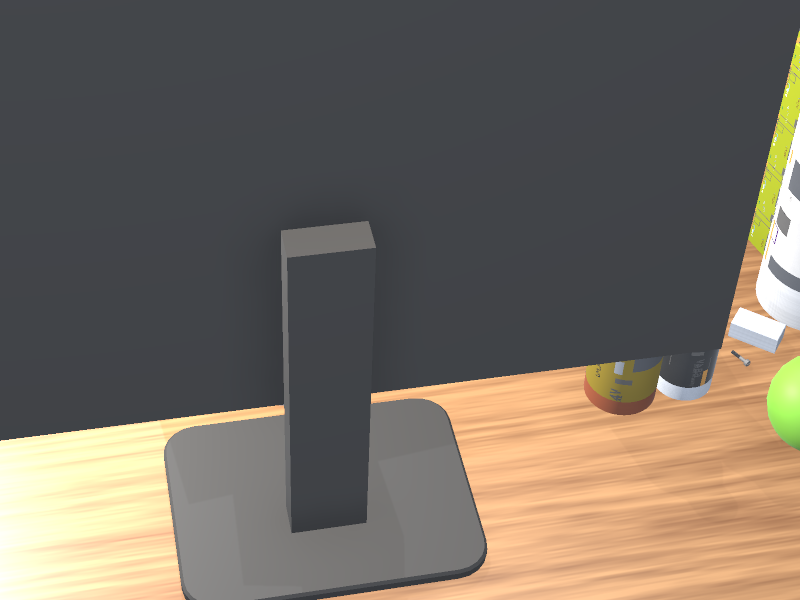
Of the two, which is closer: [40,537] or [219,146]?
[219,146]

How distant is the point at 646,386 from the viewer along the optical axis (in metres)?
1.284

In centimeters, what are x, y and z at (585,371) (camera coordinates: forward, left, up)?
(133.3, -14.9, -5.7)

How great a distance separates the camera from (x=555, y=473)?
1256 millimetres

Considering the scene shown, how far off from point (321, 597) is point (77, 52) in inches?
17.55

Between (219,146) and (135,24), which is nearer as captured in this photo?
(135,24)

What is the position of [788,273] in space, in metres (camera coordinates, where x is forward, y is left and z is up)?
(1.347, -0.315, 0.021)

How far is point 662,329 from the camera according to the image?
1.163 meters

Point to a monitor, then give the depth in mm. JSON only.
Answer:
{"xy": [359, 242], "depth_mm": 1018}

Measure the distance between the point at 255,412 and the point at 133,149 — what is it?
37.6 cm

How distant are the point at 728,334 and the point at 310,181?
49.7cm

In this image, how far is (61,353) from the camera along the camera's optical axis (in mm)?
1060

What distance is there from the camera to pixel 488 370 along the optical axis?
45.49 inches

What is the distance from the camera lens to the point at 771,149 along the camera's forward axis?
1382 mm

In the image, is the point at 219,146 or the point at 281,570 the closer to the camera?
the point at 219,146

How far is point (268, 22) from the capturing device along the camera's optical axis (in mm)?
917

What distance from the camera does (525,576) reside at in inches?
46.71

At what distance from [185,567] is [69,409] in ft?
0.499
